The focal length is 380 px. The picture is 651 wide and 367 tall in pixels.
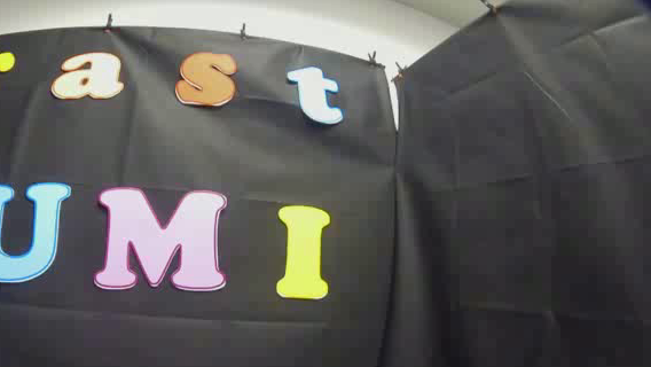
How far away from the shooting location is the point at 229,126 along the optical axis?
1.144m

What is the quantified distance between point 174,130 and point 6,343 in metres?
0.843

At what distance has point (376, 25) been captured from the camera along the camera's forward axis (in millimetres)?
1776

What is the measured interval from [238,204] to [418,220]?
22.30 inches

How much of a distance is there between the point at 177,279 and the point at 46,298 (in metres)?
0.353

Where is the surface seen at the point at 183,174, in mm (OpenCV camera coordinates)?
(-391, -38, 1010)

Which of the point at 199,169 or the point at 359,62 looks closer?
the point at 199,169

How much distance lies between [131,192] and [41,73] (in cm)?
61.6

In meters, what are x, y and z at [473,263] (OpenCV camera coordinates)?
(0.413, 0.214, 0.952)

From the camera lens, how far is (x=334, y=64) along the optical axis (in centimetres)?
146.4

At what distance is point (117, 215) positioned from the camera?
87.6 cm

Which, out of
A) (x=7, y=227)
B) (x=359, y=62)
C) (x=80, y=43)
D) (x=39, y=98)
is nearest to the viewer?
(x=7, y=227)

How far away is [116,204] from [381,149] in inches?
35.87

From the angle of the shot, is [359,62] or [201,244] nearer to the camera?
[201,244]

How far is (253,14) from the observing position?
1461 mm

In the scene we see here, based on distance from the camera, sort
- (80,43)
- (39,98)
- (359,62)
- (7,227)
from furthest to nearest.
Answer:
(359,62)
(80,43)
(39,98)
(7,227)

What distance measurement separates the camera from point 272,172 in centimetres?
113.4

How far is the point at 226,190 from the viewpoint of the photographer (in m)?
1.043

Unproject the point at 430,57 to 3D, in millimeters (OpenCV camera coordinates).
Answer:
(433, -579, 1364)

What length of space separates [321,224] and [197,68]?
0.726 metres

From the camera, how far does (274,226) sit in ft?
3.484

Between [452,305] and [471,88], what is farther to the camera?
[471,88]

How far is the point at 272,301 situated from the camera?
965mm
